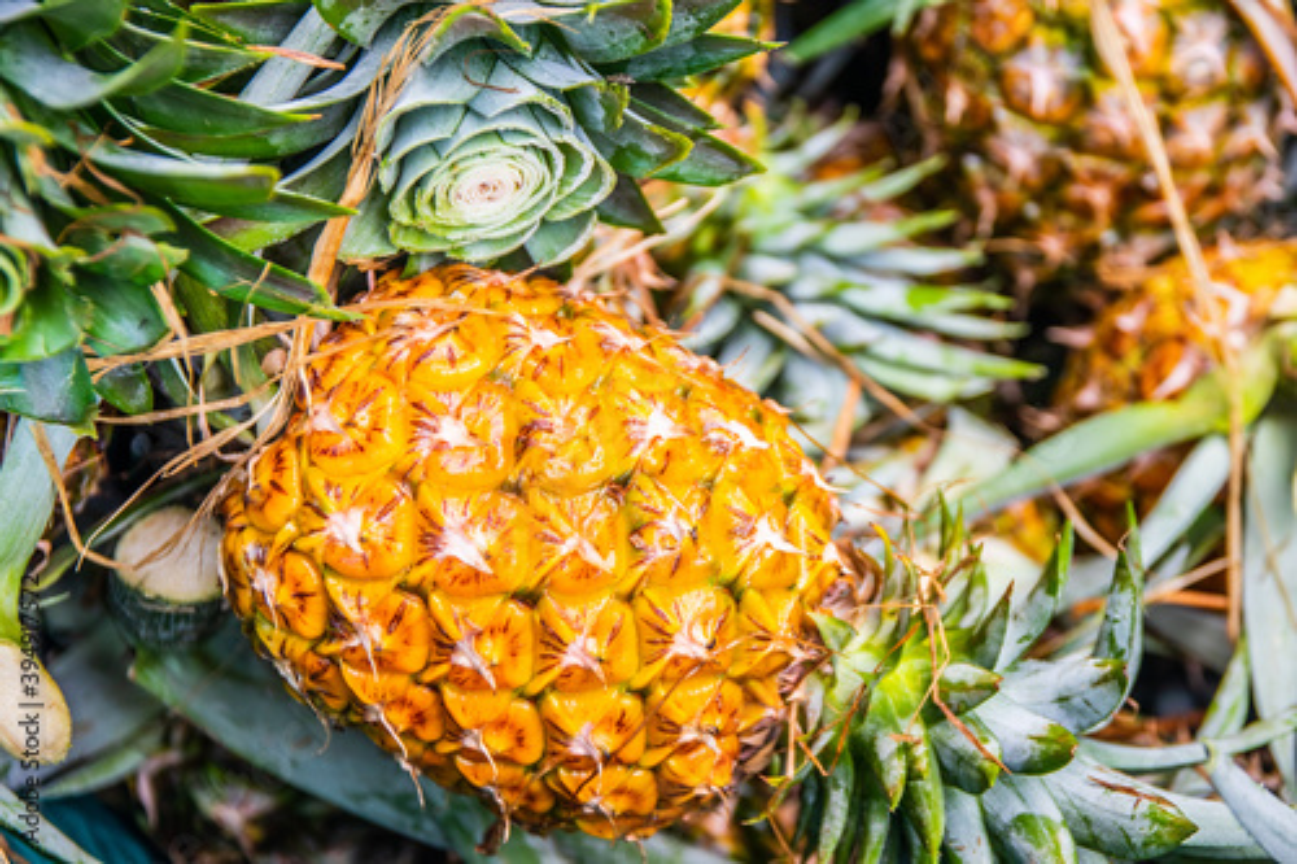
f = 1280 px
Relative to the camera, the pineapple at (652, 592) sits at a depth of 32.7cm.
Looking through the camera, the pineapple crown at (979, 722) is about 33.3cm away.
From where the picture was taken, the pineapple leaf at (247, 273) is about 30.1cm away.
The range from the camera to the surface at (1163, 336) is 48.5cm.
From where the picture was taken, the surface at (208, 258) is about 29.7cm away.
